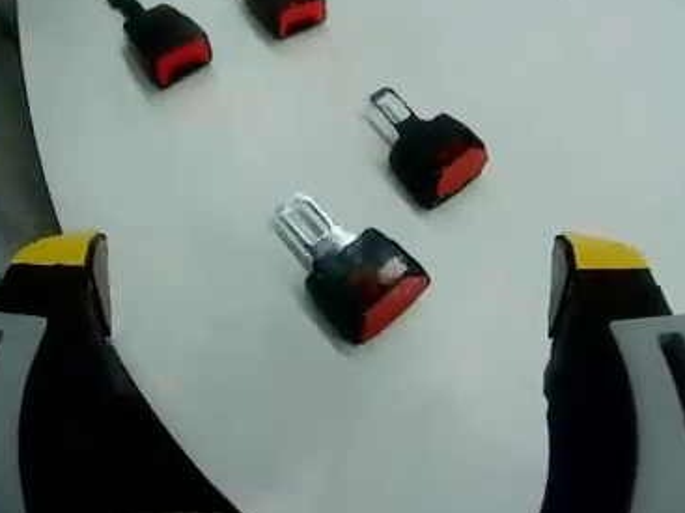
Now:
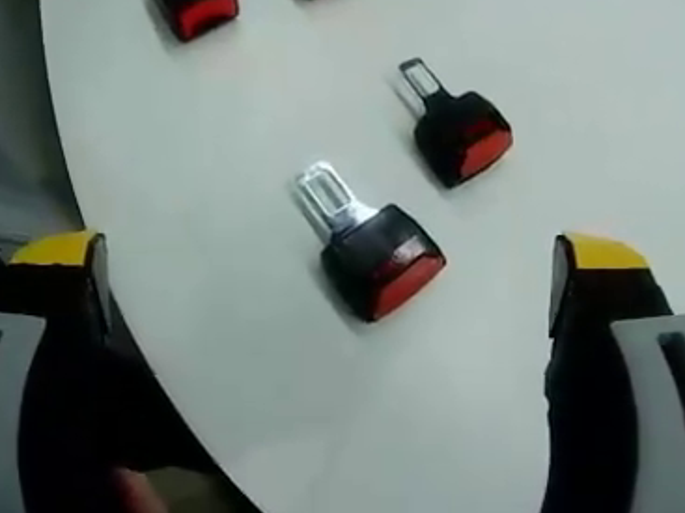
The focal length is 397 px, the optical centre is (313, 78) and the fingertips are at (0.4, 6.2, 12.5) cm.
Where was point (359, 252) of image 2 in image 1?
[342, 277]
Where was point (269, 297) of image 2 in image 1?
[258, 326]
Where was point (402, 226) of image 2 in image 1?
[383, 248]
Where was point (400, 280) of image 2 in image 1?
[385, 301]
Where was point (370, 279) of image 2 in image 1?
[355, 302]
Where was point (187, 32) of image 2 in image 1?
[164, 79]
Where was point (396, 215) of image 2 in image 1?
[376, 238]
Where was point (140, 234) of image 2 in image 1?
[130, 274]
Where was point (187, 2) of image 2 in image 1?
[162, 50]
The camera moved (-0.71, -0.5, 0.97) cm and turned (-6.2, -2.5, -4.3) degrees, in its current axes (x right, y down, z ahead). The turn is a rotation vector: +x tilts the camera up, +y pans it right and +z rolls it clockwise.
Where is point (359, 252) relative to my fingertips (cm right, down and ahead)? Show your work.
Match in image 1: (342, 277)
Lens distortion: too large to triangulate
Estimated depth: about 17.6 cm
Right of the camera: about 2.2 cm
Down from the camera: about 8.3 cm
Offset = (right, down, depth) - fingertips = (2.2, 8.3, 17.6) - (0.4, 6.2, 12.5) = (1.8, 2.1, 5.1) cm
Is that point where the fingertips would close? no
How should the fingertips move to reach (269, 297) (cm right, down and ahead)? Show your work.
Match in image 1: (258, 326)
Lens distortion: too large to triangulate
Estimated depth: about 18.0 cm
Right of the camera: about -2.2 cm
Down from the camera: about 11.2 cm
Offset = (right, down, depth) - fingertips = (-2.2, 11.2, 18.0) - (0.4, 6.2, 12.5) = (-2.6, 5.0, 5.5) cm
Is that point where the fingertips would close? no
